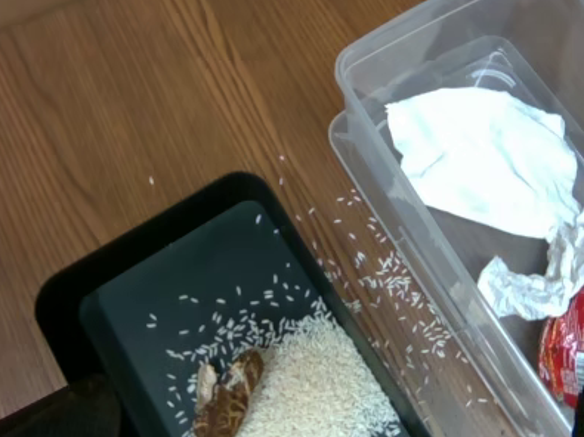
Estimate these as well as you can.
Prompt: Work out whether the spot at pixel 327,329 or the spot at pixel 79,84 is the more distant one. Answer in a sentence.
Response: Depth comparison of the spot at pixel 327,329 and the spot at pixel 79,84: the farther is the spot at pixel 79,84.

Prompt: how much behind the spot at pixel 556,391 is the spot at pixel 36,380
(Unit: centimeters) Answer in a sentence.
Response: The range offset of the spot at pixel 36,380 beyond the spot at pixel 556,391 is 5.2 cm.

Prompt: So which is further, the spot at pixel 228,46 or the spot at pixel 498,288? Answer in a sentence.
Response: Of the spot at pixel 228,46 and the spot at pixel 498,288, the more distant from the viewpoint is the spot at pixel 228,46.

